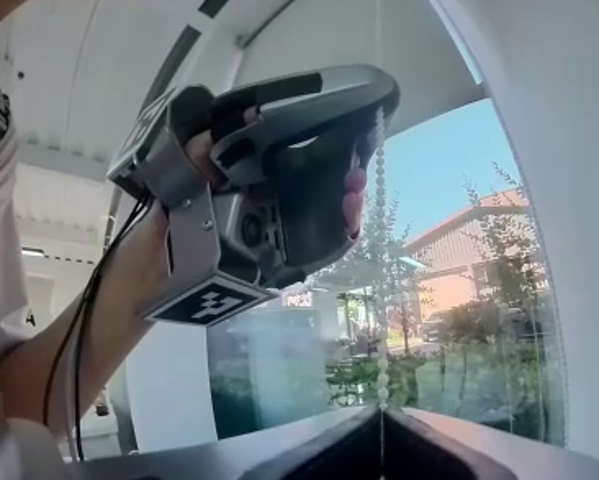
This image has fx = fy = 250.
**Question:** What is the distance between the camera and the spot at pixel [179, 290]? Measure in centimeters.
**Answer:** ~11.4 cm

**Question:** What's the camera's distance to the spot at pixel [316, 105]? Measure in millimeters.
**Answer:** ~116 mm

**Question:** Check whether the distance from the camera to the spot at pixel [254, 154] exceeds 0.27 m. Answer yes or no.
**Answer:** no

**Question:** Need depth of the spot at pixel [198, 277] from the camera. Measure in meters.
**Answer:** ~0.113 m

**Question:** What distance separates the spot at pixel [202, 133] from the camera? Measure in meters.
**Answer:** ~0.130 m

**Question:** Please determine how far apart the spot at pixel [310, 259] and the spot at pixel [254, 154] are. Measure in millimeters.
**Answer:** ~64 mm

